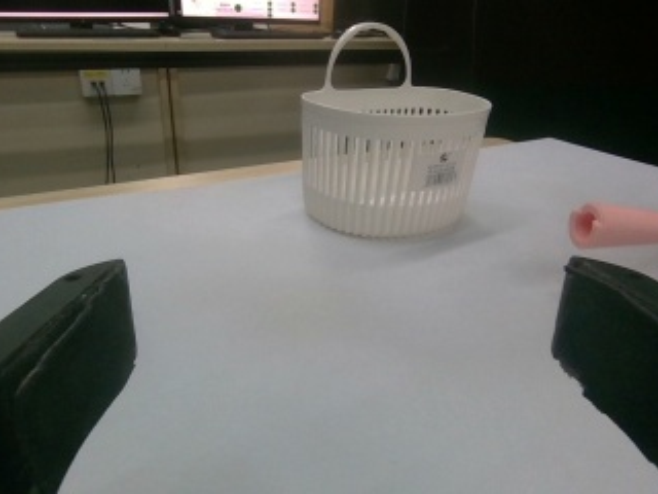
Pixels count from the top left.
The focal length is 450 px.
<question>In this photo, does the spot at pixel (556, 180) lie less than 100 centimetres from the point the shot was taken from? (Y/N)</question>
<answer>Y</answer>
<question>depth check: the spot at pixel (157, 460) beyond the spot at pixel (114, 169)? (Y/N)</question>
<answer>N</answer>
<question>Which is nearer in depth, the spot at pixel (362, 359) or the spot at pixel (375, 40)?</question>
<answer>The spot at pixel (362, 359)</answer>
<question>How far away from the viewer does the spot at pixel (52, 66) sit?</question>
<answer>117.6 centimetres</answer>
<question>Give me the depth of the spot at pixel (46, 56).</question>
<answer>115.8 centimetres</answer>
<question>Please compute the straight-line distance between the spot at pixel (114, 169) and the spot at pixel (362, 359).</question>
<answer>139.5 centimetres</answer>
